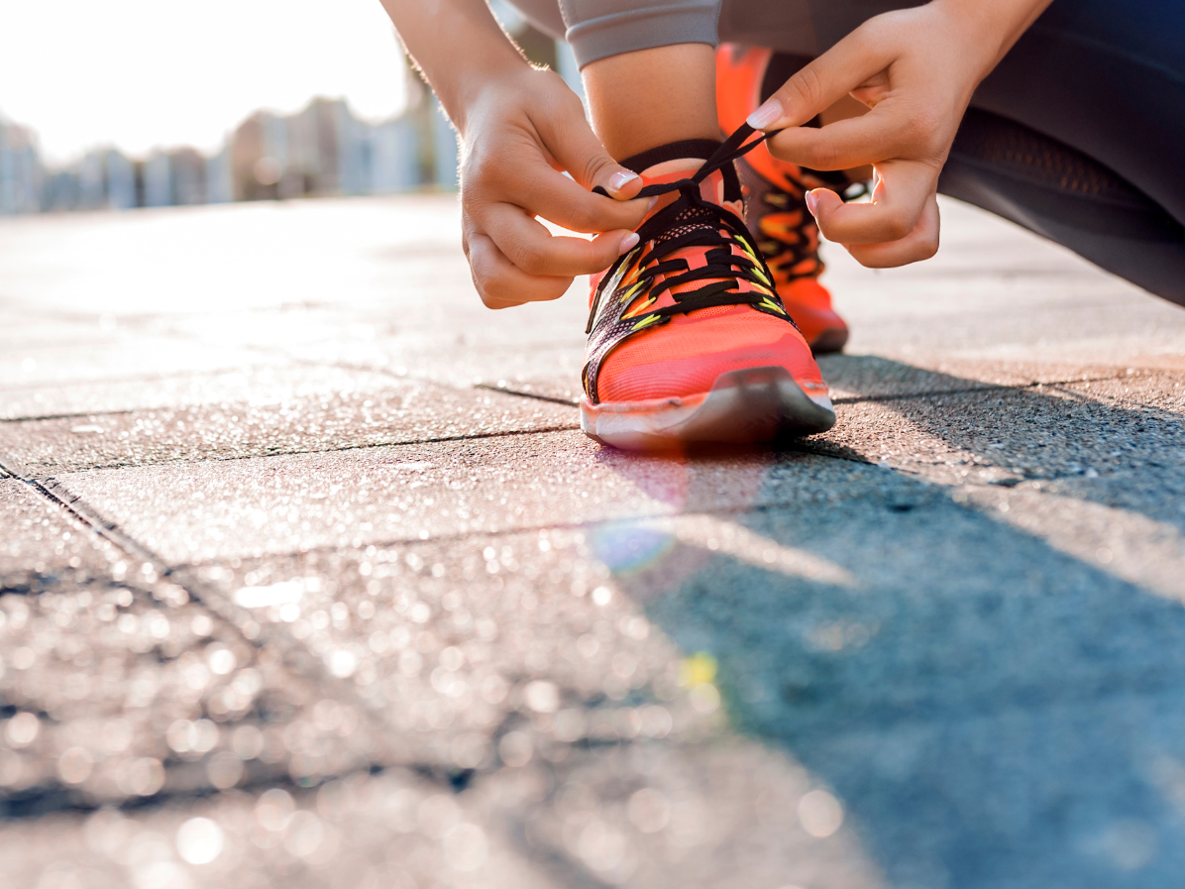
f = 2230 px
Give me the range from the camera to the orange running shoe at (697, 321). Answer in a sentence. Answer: Relative to the camera, the orange running shoe at (697, 321) sits at a depth of 0.863 metres.
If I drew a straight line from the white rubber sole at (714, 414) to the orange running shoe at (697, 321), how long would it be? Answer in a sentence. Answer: The distance of the white rubber sole at (714, 414) from the orange running shoe at (697, 321) is about 0.039 metres.
